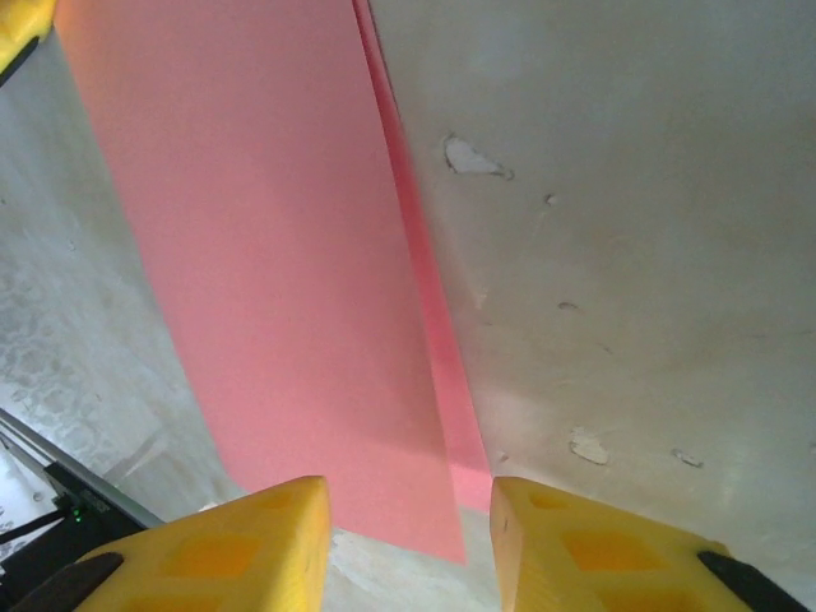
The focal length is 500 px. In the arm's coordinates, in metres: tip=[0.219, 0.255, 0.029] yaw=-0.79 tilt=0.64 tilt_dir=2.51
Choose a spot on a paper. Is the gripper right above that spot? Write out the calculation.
Paper: at (236, 121)
Where the gripper would land: (468, 436)
Offset right in the image: about -0.060 m
Offset up in the image: about 0.058 m
Image right, in the arm's axes = (cos(yaw), sin(yaw)) = (cos(-0.79), sin(-0.79)) = (0.704, -0.710)
Image up, in the arm's axes = (-sin(yaw), cos(yaw)) = (0.710, 0.704)
Move = offset right * image right + offset up * image up = -0.060 * (0.704, -0.710) + 0.058 * (0.710, 0.704) = (-0.001, 0.083) m
Target = tip + move = (0.219, 0.255) + (-0.001, 0.083) = (0.218, 0.338) m
Distance to move = sqrt((-0.001)^2 + 0.083^2) = 0.083 m
Lined up (within 0.02 m)? 0.083 >= 0.02, so no
